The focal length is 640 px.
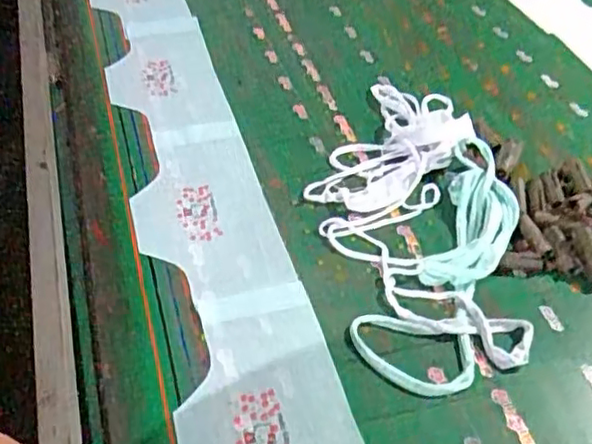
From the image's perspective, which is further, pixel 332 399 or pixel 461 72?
pixel 461 72

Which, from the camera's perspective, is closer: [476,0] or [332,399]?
[332,399]

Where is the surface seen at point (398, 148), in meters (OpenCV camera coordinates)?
(0.135, -0.097, 0.849)

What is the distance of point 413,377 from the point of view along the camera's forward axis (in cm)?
64.6

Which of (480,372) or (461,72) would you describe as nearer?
(480,372)

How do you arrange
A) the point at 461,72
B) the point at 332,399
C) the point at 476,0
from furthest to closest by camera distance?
the point at 476,0 > the point at 461,72 > the point at 332,399

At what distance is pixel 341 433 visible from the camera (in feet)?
1.955

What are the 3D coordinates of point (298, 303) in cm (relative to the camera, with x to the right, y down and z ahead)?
(0.2, 8.8, 69.2)

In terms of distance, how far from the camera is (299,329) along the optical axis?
67.3 centimetres

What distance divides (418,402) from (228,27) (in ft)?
2.438

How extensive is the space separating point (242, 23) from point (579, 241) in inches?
25.75

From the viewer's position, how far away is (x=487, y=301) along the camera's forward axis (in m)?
0.705

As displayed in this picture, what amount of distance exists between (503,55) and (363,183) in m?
0.394

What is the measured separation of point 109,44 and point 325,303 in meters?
0.635

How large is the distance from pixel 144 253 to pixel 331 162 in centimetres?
28.0

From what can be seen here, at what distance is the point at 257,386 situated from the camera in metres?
0.631

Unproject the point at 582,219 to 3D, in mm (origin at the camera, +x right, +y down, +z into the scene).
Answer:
(343, -3, 782)

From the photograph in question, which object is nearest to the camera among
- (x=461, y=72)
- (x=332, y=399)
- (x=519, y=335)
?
(x=332, y=399)

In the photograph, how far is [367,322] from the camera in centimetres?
68.8

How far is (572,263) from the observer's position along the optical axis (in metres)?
0.746

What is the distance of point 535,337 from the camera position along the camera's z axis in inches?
26.71

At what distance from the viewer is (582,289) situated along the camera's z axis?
2.402 feet

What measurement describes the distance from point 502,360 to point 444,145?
301 millimetres
